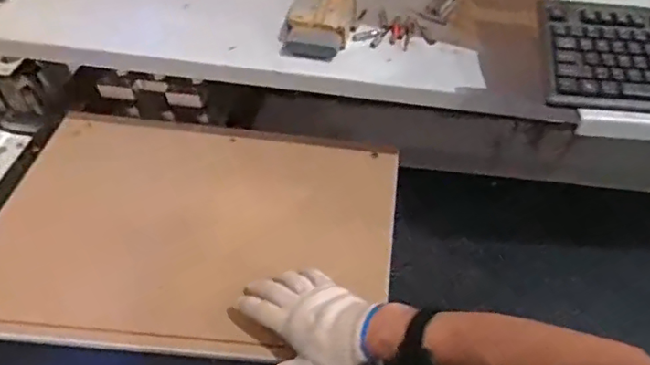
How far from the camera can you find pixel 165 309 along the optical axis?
0.70 m

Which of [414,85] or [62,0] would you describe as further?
[62,0]

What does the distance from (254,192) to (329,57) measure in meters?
0.22

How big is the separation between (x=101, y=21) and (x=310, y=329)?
0.54 metres

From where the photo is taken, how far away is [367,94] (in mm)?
776

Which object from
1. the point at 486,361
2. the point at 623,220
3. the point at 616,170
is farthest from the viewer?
the point at 616,170

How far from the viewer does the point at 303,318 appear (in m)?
0.61

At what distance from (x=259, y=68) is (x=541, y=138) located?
0.58 meters

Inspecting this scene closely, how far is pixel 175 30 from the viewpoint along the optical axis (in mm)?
836

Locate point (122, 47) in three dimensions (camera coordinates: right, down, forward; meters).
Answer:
(-0.271, -0.182, 0.821)

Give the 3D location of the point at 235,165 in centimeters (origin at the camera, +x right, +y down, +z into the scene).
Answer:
(-12.5, -2.3, 83.3)

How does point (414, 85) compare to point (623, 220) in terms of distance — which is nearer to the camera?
point (414, 85)

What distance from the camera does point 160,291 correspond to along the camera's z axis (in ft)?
2.34

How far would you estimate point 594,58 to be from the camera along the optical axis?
60.0 cm

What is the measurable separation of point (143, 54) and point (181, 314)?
36.2 centimetres

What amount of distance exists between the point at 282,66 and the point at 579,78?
39.7 cm

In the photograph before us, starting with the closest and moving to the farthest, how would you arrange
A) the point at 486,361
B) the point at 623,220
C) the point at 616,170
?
the point at 486,361 < the point at 623,220 < the point at 616,170

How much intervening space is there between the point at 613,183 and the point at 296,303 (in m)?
0.77

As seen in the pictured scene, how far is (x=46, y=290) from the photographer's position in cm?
71.1

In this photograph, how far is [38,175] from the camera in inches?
32.09

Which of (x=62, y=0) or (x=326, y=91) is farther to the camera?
(x=62, y=0)

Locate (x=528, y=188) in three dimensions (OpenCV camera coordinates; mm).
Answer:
(321, 9, 847)

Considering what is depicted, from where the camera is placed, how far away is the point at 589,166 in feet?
3.40
